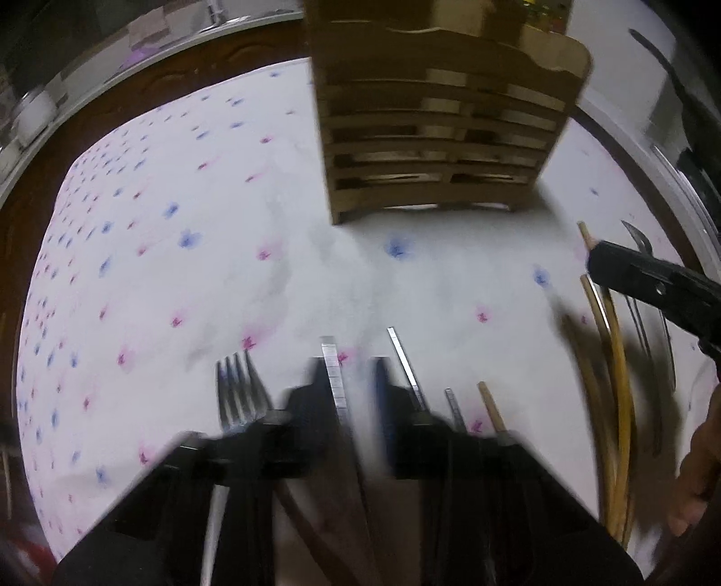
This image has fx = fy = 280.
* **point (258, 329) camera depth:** 133 millimetres.
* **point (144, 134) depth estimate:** 244 millimetres.
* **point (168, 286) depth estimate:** 144 millimetres.
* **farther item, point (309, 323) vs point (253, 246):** Point (253, 246).
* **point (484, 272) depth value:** 147 millimetres.
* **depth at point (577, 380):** 116 millimetres.
